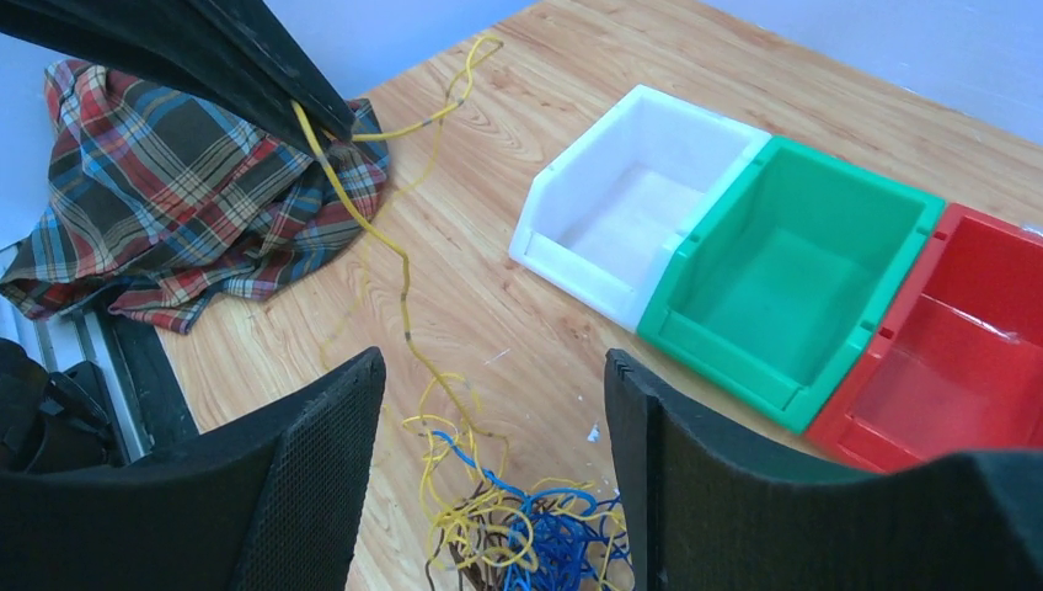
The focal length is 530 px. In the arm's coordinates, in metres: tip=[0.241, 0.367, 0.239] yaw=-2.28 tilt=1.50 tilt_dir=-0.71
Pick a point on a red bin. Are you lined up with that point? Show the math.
Red bin: pixel (935, 382)
Spot straight below the gripper: (540, 527)
Gap right in the picture ≈ 0.271 m
Gap up in the picture ≈ 0.090 m
Picture right, in the arm's axes = (cos(yaw), sin(yaw)) = (cos(-2.28), sin(-2.28)) = (-0.651, -0.759)
Picture up, in the arm's axes = (-sin(yaw), cos(yaw)) = (0.759, -0.651)
Move = gap right * picture right + gap up * picture up = 0.271 * (-0.651, -0.759) + 0.090 * (0.759, -0.651) = (-0.108, -0.264) m
Target = tip + move = (0.241, 0.367) + (-0.108, -0.264) = (0.133, 0.103) m
Length of the move = sqrt((-0.108)^2 + (-0.264)^2) = 0.285 m
Lined up (within 0.02 m)? 0.285 >= 0.02, so no
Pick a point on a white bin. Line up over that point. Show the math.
White bin: pixel (566, 265)
Spot straight below the gripper: (540, 527)
Gap right in the picture ≈ 0.025 m
Gap up in the picture ≈ 0.180 m
Picture right, in the arm's axes = (cos(yaw), sin(yaw)) = (cos(-2.28), sin(-2.28)) = (-0.651, -0.759)
Picture up, in the arm's axes = (-sin(yaw), cos(yaw)) = (0.759, -0.651)
Move = gap right * picture right + gap up * picture up = 0.025 * (-0.651, -0.759) + 0.180 * (0.759, -0.651) = (0.120, -0.136) m
Target = tip + move = (0.241, 0.367) + (0.120, -0.136) = (0.361, 0.231) m
Length of the move = sqrt(0.120^2 + (-0.136)^2) = 0.181 m
Lined up already (within 0.02 m)? 0.181 >= 0.02, so no
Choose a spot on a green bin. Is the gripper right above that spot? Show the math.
Green bin: pixel (726, 351)
Spot straight below the gripper: (540, 527)
Gap right in the picture ≈ 0.124 m
Gap up in the picture ≈ 0.098 m
Picture right, in the arm's axes = (cos(yaw), sin(yaw)) = (cos(-2.28), sin(-2.28)) = (-0.651, -0.759)
Picture up, in the arm's axes = (-sin(yaw), cos(yaw)) = (0.759, -0.651)
Move = gap right * picture right + gap up * picture up = 0.124 * (-0.651, -0.759) + 0.098 * (0.759, -0.651) = (-0.006, -0.158) m
Target = tip + move = (0.241, 0.367) + (-0.006, -0.158) = (0.235, 0.209) m
Length of the move = sqrt((-0.006)^2 + (-0.158)^2) = 0.158 m
Lined up (within 0.02 m)? 0.158 >= 0.02, so no
